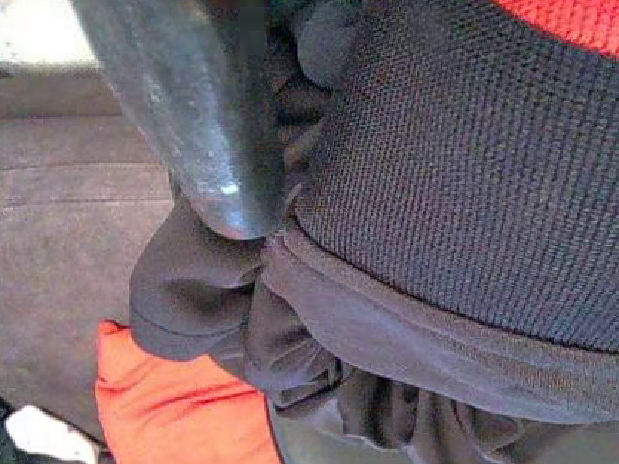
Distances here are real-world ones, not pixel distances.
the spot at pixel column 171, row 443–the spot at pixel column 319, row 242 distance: 682 millimeters.
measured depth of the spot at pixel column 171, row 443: 706 millimeters.
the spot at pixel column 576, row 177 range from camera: 66 millimeters.
